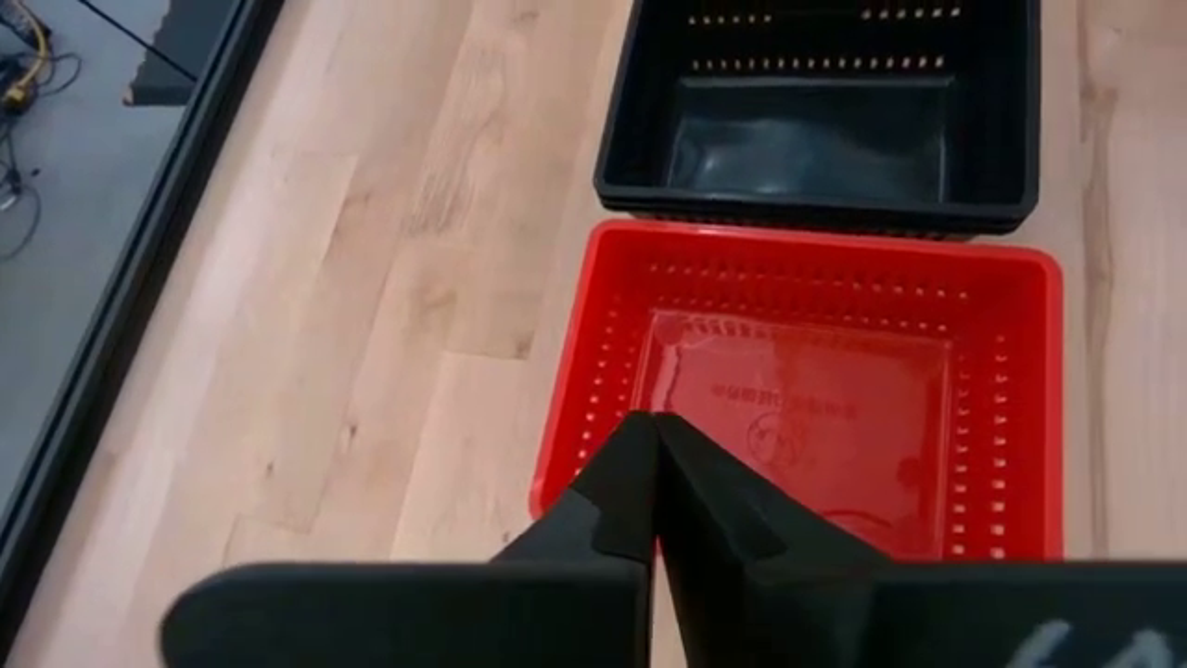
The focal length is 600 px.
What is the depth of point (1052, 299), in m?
0.18
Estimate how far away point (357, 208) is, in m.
0.35
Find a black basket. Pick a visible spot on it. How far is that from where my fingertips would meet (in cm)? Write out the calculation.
Where the fingertips would meet: pixel (654, 445), depth ≈ 11.0 cm
Black basket: pixel (822, 114), depth ≈ 29.0 cm
Ahead = object depth - fingertip depth = 29.0 - 11.0 = 18.0 cm
Right of the fingertips ≈ 9.9 cm
Down from the fingertips ≈ -12.9 cm
Distance = √(ahead² + right² + down²) = √(18.0² + 9.9² + (-12.9)²) = 24.3 cm
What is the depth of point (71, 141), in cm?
186.2
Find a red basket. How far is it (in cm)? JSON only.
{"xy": [855, 353], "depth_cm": 24.6}
